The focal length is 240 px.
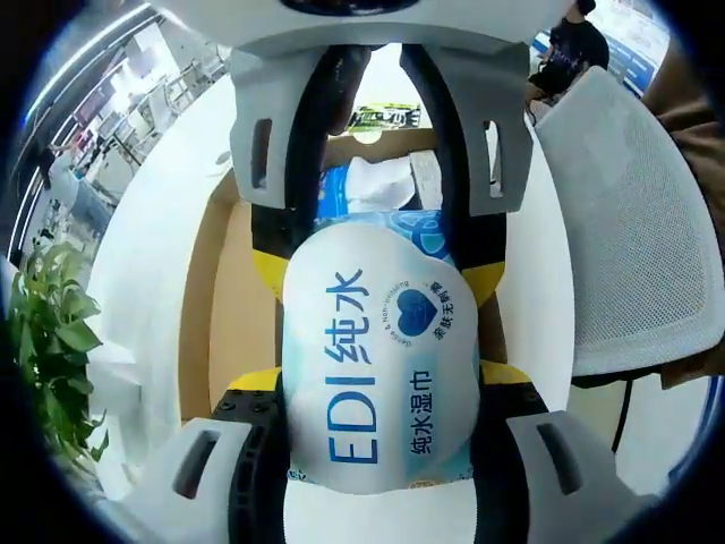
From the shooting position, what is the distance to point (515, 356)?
0.21m

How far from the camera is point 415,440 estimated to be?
0.07 metres

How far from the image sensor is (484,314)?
0.15 m

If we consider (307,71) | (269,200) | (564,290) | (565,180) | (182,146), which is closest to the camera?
(307,71)

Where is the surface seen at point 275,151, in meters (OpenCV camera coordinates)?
(-0.034, -0.040, 0.073)

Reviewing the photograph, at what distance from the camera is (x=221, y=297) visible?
0.772 feet

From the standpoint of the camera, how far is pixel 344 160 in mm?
243

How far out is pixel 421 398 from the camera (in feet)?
0.24

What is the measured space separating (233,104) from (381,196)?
0.65 m

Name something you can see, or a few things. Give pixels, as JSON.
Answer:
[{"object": "person", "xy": [566, 51]}, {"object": "open cardboard shoe box", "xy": [232, 306]}, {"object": "white table", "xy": [147, 261]}, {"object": "grey mesh chair", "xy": [634, 249]}]

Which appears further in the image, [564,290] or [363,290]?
[564,290]

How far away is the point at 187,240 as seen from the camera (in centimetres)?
31.2

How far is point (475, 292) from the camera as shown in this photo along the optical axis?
10.0 centimetres

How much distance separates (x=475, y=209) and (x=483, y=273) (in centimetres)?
3.1

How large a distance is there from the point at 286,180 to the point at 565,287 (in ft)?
1.02

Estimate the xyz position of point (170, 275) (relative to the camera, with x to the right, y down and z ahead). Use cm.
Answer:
(-33.5, 2.1, 29.1)

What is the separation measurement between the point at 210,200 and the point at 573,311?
0.50m

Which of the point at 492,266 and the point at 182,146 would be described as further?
the point at 182,146
